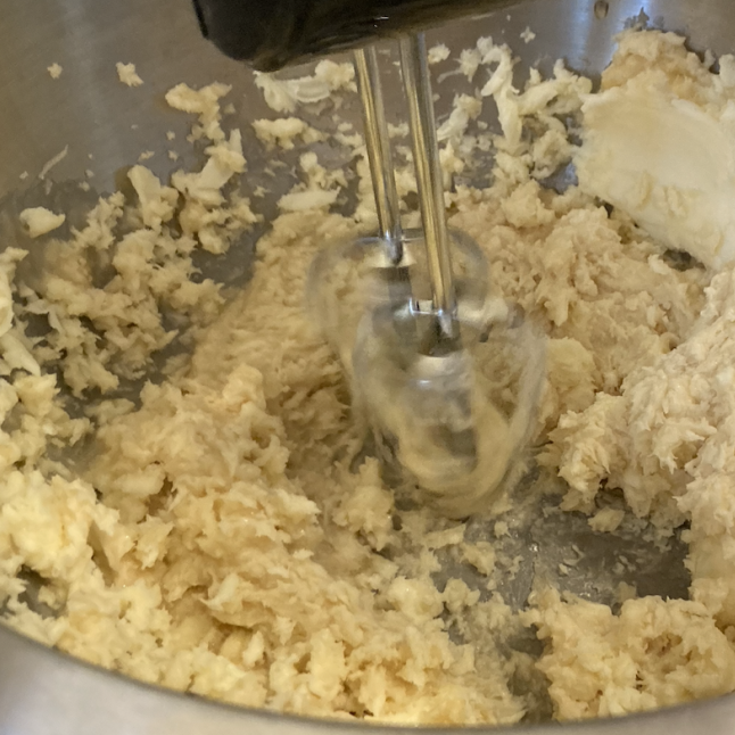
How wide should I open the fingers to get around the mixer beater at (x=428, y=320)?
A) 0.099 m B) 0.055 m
B) 0.055 m
